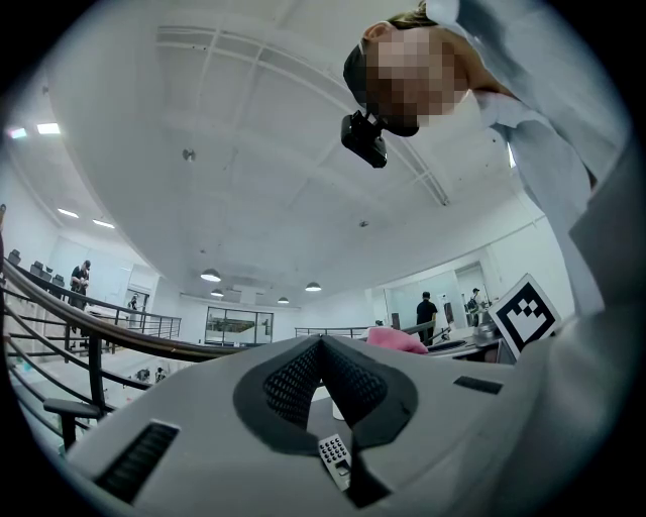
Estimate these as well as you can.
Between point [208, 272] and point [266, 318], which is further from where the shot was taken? point [266, 318]
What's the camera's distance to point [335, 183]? 2.65 m
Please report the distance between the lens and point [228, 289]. 5.82 m
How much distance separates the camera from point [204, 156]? 1.88 m
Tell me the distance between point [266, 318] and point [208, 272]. 4.04 m
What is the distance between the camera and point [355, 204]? 3.21 m
